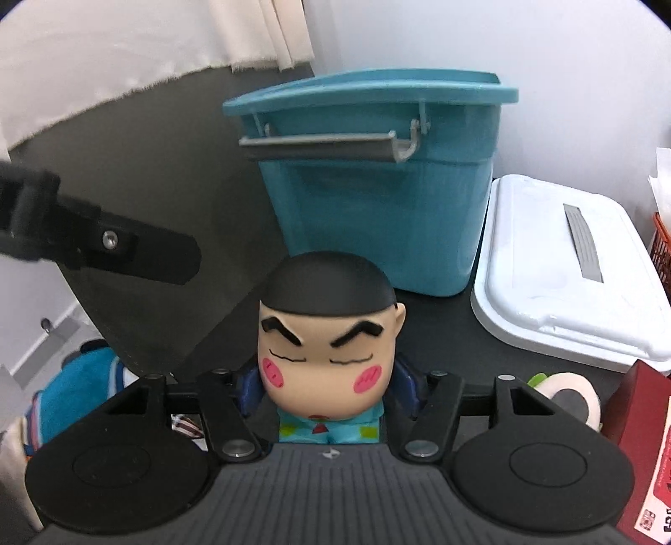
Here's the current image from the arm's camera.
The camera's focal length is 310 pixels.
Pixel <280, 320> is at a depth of 97 millimeters.
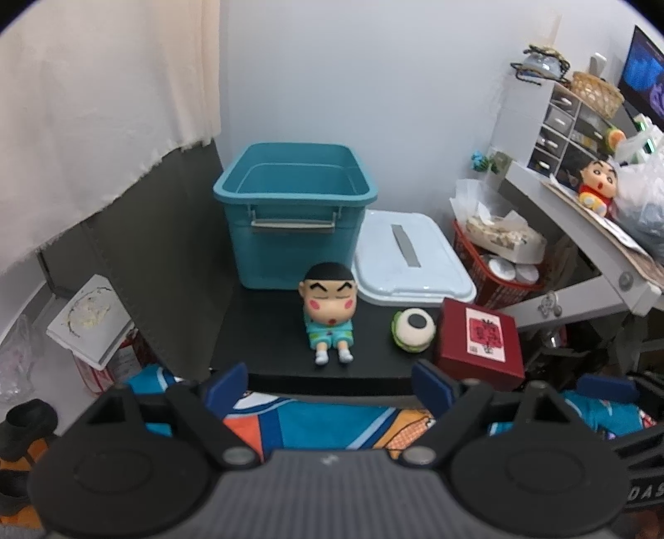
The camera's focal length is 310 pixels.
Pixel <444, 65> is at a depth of 460 millimeters.
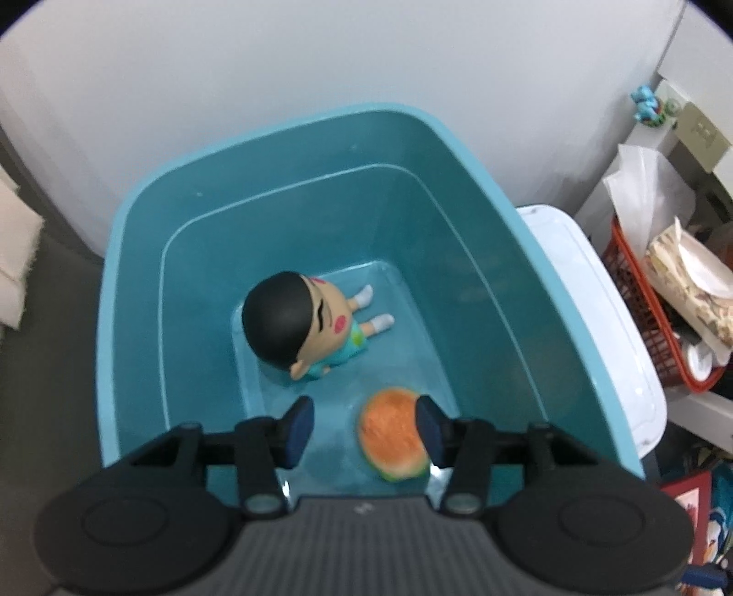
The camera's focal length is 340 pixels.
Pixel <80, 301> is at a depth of 181 millimeters.
